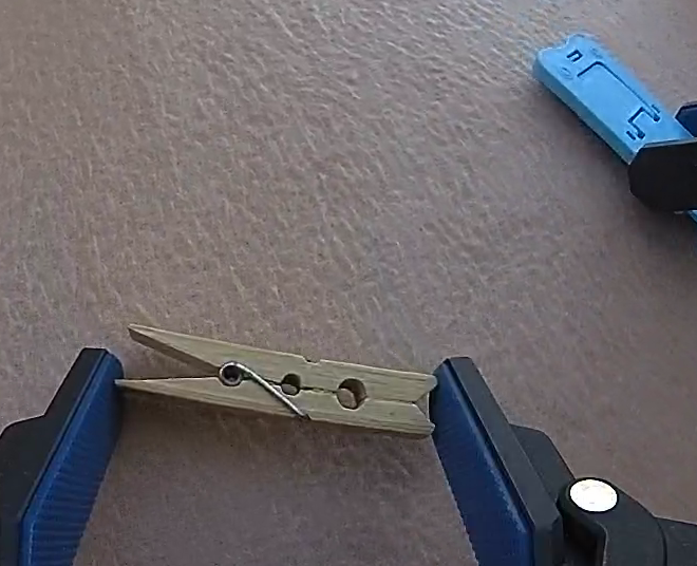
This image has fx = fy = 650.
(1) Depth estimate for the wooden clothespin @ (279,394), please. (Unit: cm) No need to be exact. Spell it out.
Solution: Twelve centimetres.
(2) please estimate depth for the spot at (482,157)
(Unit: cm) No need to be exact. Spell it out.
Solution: Seventeen centimetres.
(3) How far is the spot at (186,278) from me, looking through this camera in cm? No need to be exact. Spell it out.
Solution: Fourteen centimetres.
